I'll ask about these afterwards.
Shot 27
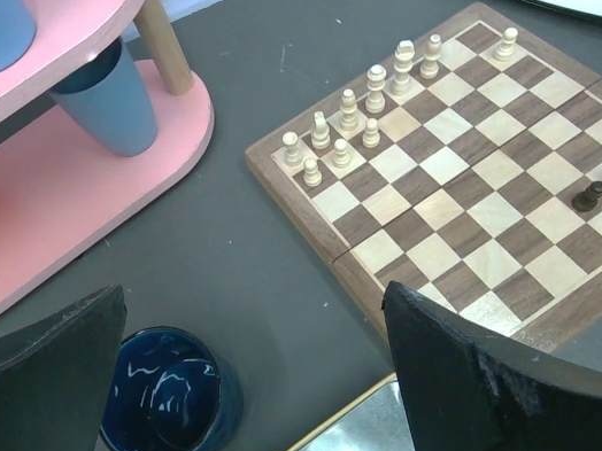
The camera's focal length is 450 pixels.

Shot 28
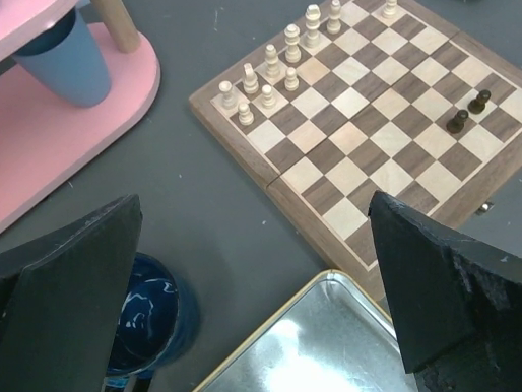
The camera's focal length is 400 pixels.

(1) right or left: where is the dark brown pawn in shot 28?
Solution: right
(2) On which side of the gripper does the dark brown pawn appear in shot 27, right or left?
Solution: right
